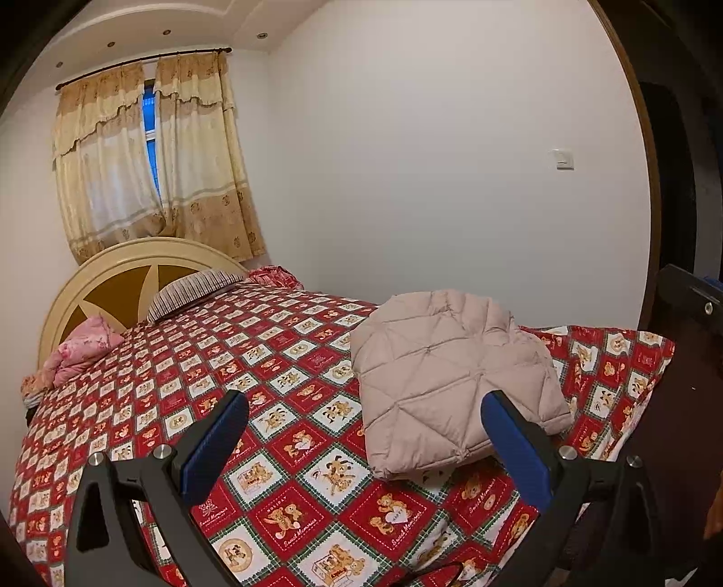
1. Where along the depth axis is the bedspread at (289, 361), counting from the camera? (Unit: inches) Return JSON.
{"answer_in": 25.7}
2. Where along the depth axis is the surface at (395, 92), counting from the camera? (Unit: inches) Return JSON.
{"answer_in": 42.5}
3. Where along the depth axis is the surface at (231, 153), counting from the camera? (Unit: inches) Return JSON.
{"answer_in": 61.8}
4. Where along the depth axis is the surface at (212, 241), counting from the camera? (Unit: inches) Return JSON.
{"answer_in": 64.6}
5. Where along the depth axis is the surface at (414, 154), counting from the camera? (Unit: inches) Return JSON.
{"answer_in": 47.0}
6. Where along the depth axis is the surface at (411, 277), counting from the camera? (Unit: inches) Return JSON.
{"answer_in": 60.9}
